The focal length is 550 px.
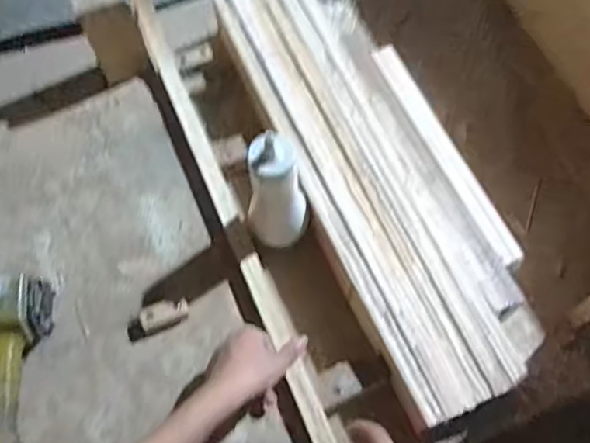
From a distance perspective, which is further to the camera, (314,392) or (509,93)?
(509,93)

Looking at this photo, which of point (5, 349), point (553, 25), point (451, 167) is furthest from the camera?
point (553, 25)

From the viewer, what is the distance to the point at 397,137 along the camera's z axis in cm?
66.4

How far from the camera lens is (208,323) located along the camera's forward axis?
0.599 metres

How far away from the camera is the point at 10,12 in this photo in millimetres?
888

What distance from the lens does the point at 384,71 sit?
719 mm

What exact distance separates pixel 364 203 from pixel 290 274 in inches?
5.38

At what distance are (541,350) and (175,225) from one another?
0.448 metres

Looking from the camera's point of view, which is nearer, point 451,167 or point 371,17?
point 451,167

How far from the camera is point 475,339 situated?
556 mm

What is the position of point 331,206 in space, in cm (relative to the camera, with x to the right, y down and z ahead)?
(4.0, -1.5, 60.5)

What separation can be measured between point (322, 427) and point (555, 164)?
18.09 inches

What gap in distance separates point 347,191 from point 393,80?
0.597 feet

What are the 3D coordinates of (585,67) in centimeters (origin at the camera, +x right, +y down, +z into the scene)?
(37.4, -19.6, 72.4)

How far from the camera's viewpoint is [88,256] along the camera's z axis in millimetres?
634

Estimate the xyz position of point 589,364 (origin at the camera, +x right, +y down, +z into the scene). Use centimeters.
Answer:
(33.6, 16.4, 61.6)

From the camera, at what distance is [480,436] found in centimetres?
57.5

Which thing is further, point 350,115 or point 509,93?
point 509,93

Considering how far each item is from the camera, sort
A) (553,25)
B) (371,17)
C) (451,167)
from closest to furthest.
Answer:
(451,167) < (553,25) < (371,17)

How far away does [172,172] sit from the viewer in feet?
2.232

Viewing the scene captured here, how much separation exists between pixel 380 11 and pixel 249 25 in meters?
0.250

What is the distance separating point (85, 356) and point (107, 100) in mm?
340

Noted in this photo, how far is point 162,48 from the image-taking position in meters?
0.731
